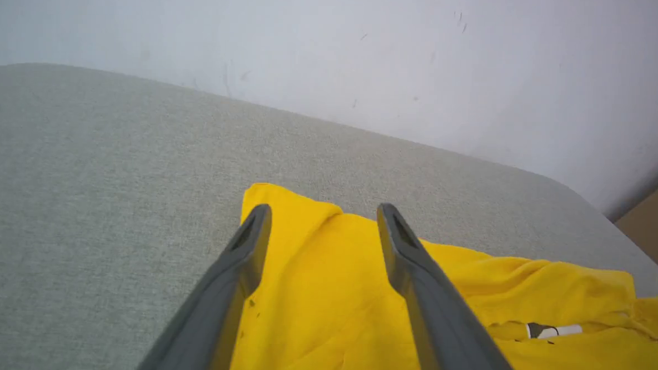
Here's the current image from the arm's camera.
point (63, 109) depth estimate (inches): 11
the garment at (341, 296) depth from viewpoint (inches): 7
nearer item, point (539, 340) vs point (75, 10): point (539, 340)
